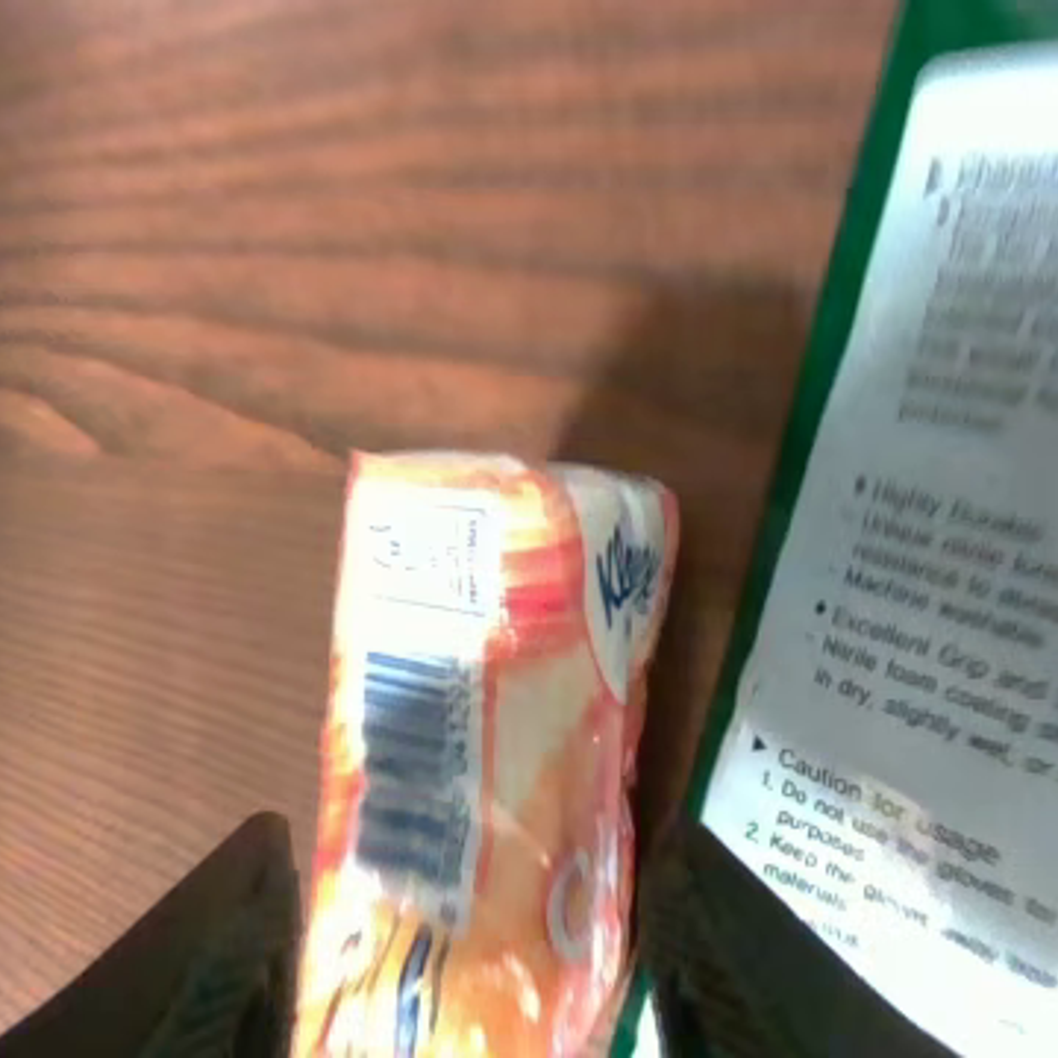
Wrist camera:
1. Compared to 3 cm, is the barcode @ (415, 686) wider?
No
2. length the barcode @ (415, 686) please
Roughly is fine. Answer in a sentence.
I'd say 2 cm.
